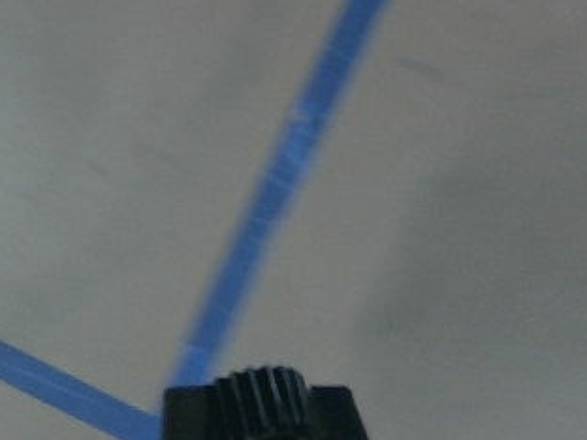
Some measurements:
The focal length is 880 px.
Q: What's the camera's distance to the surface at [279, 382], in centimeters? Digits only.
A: 14.9
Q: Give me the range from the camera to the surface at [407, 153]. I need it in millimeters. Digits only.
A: 236
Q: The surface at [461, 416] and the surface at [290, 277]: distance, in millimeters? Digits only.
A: 60
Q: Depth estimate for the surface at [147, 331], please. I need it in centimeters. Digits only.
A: 23.7
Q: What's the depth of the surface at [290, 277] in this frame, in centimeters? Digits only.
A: 23.8
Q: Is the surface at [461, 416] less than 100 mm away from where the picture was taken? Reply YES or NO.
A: NO.
